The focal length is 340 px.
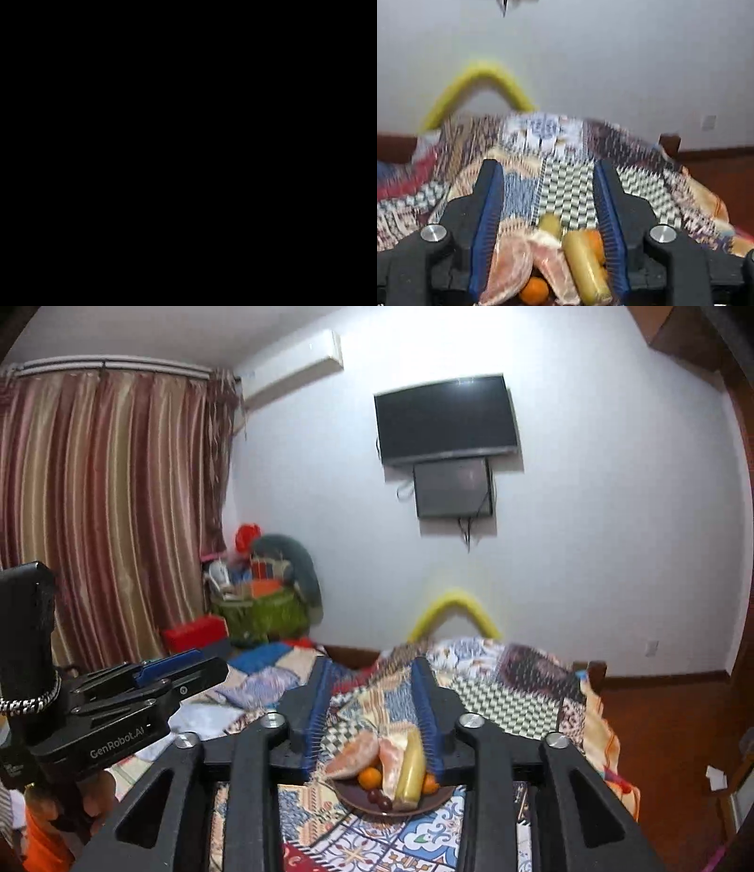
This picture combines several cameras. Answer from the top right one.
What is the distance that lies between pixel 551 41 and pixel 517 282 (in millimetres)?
1300

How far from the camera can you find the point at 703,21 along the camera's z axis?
1565mm

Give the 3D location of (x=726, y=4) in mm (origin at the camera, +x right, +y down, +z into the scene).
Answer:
(866, -743, 1536)

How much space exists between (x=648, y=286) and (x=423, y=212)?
0.510m

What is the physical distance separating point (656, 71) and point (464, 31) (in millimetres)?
959

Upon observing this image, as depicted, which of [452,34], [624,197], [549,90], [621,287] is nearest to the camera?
[621,287]

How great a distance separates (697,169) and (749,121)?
0.483 metres

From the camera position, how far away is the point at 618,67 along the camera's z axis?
1.614 metres

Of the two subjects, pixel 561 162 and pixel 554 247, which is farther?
pixel 561 162

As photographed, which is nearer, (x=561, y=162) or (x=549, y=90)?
(x=561, y=162)

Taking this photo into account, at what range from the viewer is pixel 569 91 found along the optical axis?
1632mm

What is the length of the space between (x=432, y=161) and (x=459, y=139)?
92 mm

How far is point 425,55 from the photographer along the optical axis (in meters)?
1.425

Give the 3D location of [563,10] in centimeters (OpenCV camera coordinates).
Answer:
(-0.6, -63.2, 143.5)

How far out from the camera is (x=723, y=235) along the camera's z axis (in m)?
0.533

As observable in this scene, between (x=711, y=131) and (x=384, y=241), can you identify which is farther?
(x=711, y=131)

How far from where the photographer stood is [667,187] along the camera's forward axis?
0.716 m

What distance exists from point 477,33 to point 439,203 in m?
1.092

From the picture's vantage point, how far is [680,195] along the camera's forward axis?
2.310 feet

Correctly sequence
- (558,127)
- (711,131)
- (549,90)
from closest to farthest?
(558,127) → (549,90) → (711,131)

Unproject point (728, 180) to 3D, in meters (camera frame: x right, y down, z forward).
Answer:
(0.926, 0.190, 1.811)

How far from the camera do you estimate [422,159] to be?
2.442ft

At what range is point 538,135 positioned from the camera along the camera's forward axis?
2.518 ft
